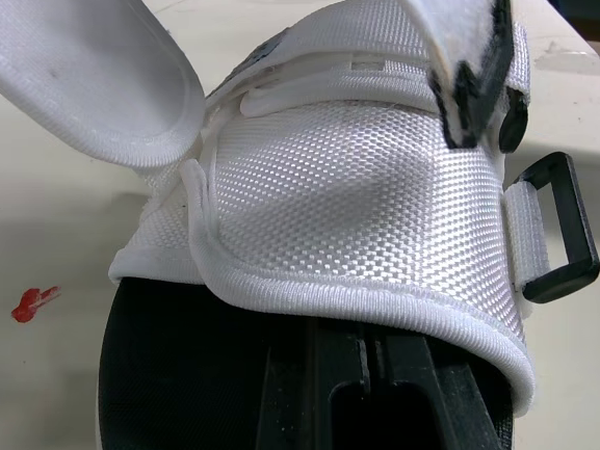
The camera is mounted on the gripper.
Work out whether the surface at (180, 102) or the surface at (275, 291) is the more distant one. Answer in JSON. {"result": "surface at (180, 102)"}
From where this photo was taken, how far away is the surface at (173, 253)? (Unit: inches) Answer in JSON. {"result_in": 3.7}
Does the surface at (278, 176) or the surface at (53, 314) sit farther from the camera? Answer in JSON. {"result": "surface at (53, 314)"}
